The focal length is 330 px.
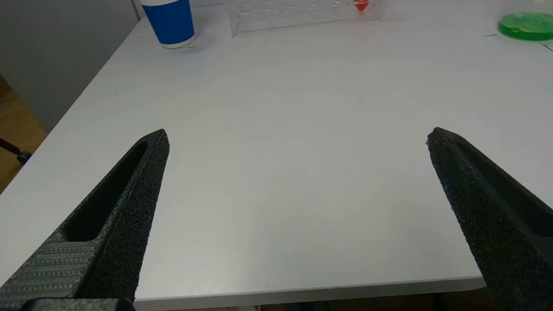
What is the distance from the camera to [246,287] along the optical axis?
22.1 centimetres

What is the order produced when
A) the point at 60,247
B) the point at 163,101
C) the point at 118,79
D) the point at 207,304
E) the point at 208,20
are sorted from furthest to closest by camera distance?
the point at 208,20, the point at 118,79, the point at 163,101, the point at 207,304, the point at 60,247

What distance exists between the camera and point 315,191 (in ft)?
0.901

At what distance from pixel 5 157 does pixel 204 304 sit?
205.5cm

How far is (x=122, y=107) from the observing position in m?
0.410

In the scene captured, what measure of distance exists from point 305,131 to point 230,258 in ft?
0.489

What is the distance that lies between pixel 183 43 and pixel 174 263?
392 millimetres

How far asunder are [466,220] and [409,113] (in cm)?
25.7

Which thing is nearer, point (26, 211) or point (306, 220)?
point (306, 220)

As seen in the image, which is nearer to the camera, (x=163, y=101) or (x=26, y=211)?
(x=26, y=211)

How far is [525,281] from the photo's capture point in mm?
73

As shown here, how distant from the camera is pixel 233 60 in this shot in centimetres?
47.0

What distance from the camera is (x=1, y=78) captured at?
2.447 m

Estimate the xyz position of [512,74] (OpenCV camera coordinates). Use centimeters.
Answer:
(26.2, -9.0, 36.2)

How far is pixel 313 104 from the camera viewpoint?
0.366 m

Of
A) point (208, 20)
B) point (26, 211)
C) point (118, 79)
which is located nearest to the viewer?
point (26, 211)

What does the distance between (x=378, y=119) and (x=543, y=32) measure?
0.261 meters

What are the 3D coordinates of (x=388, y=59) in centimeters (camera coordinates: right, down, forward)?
(14.4, -12.3, 41.9)

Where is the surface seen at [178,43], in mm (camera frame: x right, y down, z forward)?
(-157, -179, 523)

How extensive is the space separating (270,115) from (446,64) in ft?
0.739

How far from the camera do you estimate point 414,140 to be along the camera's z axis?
0.997 ft

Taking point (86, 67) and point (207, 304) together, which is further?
point (86, 67)

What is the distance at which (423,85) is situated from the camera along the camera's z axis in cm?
36.7
